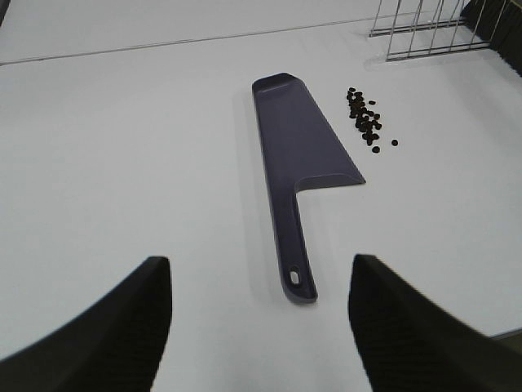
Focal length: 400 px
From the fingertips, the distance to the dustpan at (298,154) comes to 0.380 m.
